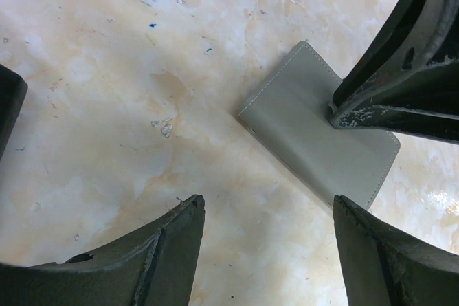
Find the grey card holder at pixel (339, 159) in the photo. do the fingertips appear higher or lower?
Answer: lower
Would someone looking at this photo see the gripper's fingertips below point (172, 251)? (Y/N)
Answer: N
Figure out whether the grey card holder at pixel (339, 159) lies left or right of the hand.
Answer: right
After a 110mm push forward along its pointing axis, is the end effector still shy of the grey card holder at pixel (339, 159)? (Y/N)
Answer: N
